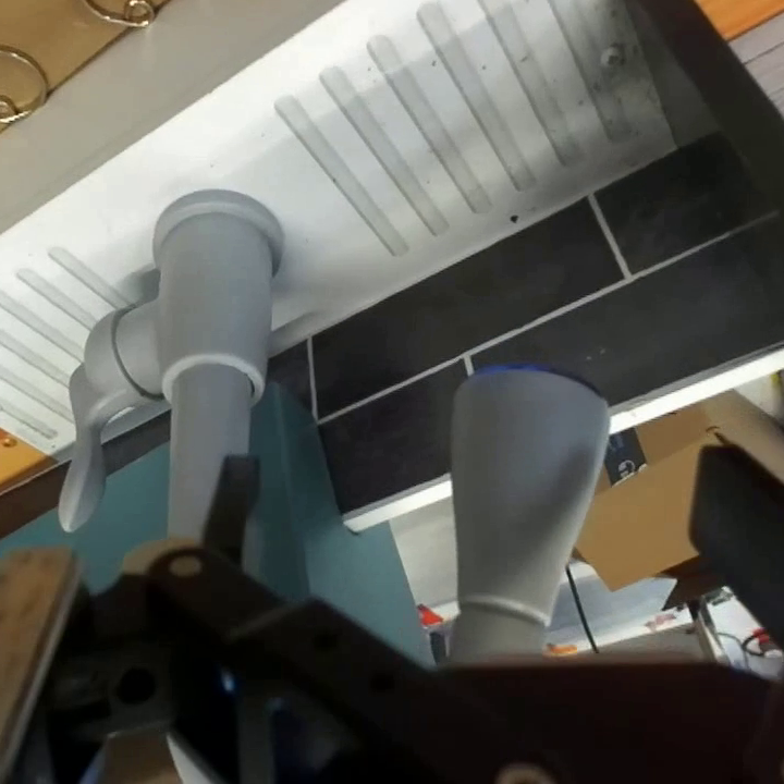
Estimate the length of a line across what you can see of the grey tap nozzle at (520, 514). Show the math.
Real size ≈ 3.1 cm
Edges: (454, 514), (586, 515)
Size in the image = √((586 - 454)² + (515 - 514)²) = 132 px
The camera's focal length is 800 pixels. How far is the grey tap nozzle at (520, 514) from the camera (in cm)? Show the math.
Distance from the camera = focal length · real size / size in the image = 800 · 3.1 / 132 = 18.8 cm
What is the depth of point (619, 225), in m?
0.298
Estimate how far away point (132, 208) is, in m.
0.311
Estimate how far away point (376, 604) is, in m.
0.281
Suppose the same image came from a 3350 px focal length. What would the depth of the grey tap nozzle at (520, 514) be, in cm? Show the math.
Distance from the camera = focal length · real size / size in the image = 3350 · 3.1 / 132 = 78.7 cm
